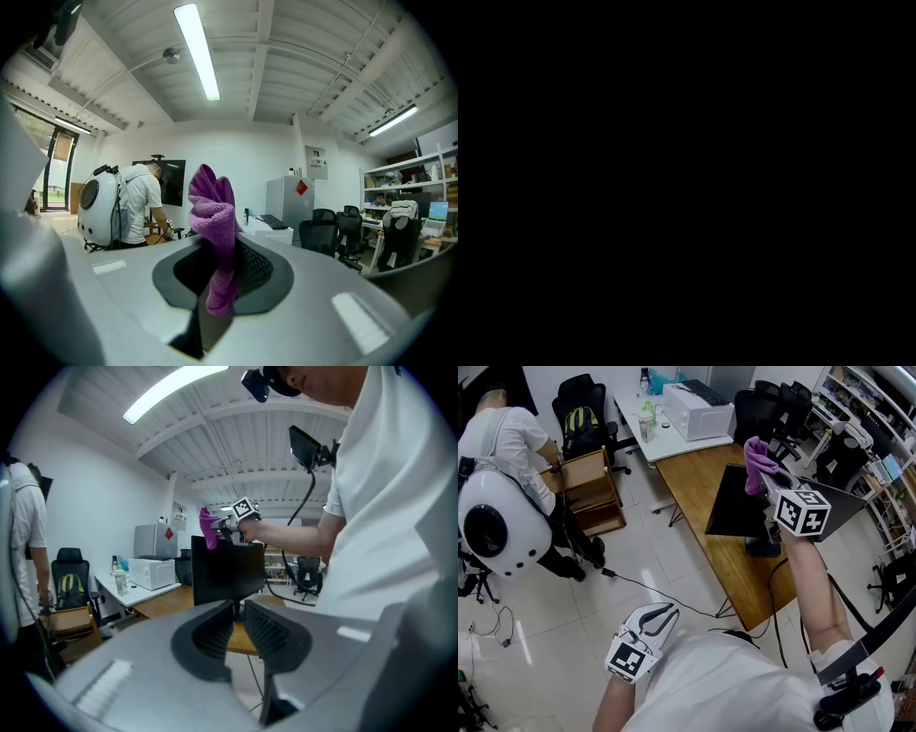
The camera sees pixel (x=289, y=473) at a depth of 1.77 metres.
The camera sees the monitor @ (x=229, y=569) at a depth of 0.52 metres.
The camera sees the cloth @ (x=207, y=529) at a depth of 0.42 metres.
The camera sees pixel (x=219, y=497) at a depth of 3.25 metres.
The camera sees pixel (x=318, y=494) at a depth of 2.48 metres.
The camera sees pixel (x=171, y=545) at a depth of 1.55 metres.
The estimated depth of pixel (x=133, y=574) from the camera is 0.82 metres.
